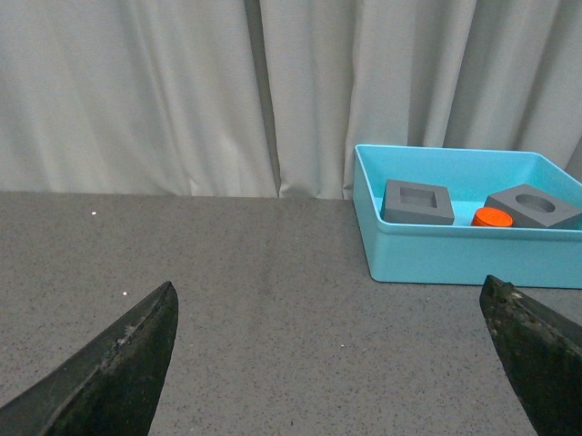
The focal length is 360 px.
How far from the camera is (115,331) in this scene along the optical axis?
77 millimetres

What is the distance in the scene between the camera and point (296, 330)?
1.380ft

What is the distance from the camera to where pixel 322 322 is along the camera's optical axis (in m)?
0.432

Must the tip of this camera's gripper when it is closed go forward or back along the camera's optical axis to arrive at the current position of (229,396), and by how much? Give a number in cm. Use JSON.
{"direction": "forward", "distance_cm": 25.0}

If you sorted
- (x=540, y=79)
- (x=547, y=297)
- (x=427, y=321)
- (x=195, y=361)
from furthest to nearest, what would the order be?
(x=540, y=79) > (x=547, y=297) > (x=427, y=321) > (x=195, y=361)

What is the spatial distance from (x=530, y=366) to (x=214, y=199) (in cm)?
61.6

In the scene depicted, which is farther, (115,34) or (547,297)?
(115,34)

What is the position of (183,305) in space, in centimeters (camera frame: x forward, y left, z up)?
(44.5, 13.2, -10.1)

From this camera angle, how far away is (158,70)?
54.0 centimetres

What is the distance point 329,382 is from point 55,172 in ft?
1.925

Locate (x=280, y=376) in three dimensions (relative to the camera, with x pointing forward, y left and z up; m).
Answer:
(0.371, 0.010, -0.157)

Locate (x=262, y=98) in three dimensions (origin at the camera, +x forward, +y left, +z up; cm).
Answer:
(57.8, 4.5, 20.0)

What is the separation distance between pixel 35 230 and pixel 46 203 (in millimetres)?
84

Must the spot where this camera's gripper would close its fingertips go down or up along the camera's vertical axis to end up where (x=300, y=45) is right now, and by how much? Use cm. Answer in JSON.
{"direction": "up", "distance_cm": 27.1}

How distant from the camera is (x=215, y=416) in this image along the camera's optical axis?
33.5cm

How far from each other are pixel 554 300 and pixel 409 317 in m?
0.206

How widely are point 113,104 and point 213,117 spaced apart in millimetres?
156

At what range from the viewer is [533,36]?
1.807ft

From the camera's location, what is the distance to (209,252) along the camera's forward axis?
535 mm

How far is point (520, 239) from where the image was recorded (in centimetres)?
43.8

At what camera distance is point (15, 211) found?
0.605 metres

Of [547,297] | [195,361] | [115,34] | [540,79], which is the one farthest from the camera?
[540,79]

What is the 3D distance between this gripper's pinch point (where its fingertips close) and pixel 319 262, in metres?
0.424

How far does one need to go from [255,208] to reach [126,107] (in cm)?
26.3

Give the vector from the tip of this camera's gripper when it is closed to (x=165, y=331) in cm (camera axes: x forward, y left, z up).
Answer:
(-1.3, 4.1, -0.8)

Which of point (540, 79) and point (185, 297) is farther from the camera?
point (540, 79)

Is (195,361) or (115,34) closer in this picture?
(195,361)
